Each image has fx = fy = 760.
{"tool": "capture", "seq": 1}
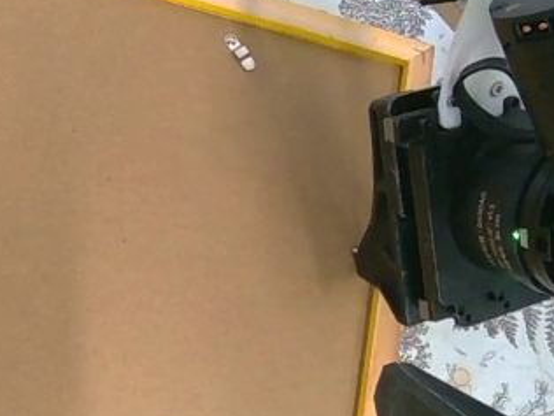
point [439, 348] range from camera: 43.2 cm
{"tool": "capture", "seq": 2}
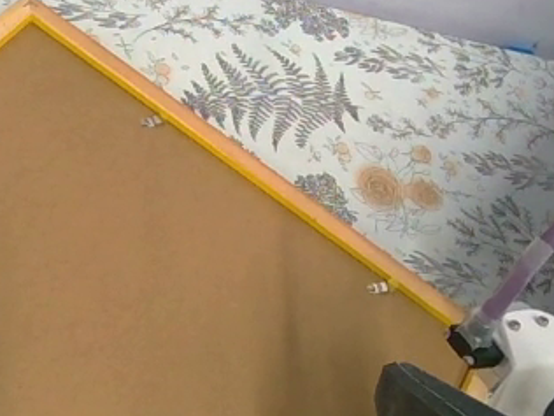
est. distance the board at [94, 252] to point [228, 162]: 12.9 cm
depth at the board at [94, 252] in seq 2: 48.5 cm
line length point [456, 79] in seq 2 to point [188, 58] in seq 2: 25.2 cm
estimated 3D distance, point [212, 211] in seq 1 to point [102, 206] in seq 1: 6.0 cm
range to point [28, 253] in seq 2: 46.6 cm
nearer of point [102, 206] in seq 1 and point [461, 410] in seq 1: point [461, 410] in seq 1
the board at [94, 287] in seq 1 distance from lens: 37.8 cm
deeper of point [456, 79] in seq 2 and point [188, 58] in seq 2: point [456, 79] in seq 2
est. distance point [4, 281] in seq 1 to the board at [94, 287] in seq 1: 4.5 cm
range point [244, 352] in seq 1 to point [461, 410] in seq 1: 28.8 cm
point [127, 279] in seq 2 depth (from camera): 48.4 cm
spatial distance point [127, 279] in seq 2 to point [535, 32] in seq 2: 47.8 cm
